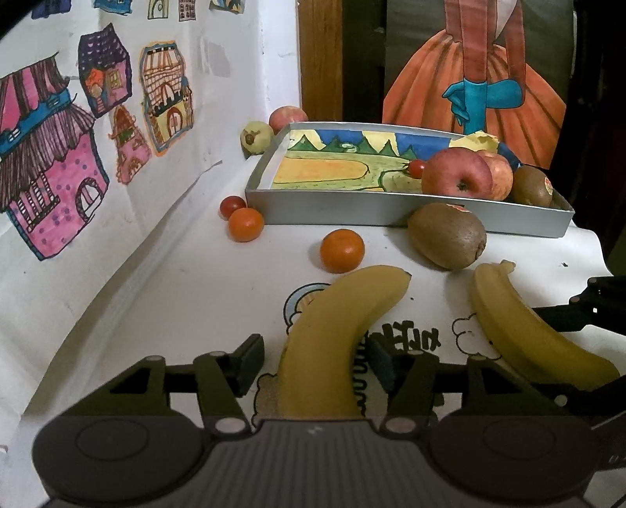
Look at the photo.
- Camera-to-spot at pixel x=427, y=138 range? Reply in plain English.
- It's roughly 42.1 centimeters from the lens.
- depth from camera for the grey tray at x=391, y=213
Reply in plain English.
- It's 24.8 centimeters away.
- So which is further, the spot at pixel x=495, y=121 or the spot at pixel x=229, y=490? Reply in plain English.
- That's the spot at pixel x=495, y=121.
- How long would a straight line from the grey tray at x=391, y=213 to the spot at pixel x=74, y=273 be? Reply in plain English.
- Looks like 24.9 centimeters.
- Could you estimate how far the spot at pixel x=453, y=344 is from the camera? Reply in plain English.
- That's 16.8 centimeters.
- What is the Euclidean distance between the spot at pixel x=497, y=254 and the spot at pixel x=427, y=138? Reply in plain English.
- Estimated: 27.7 centimeters.
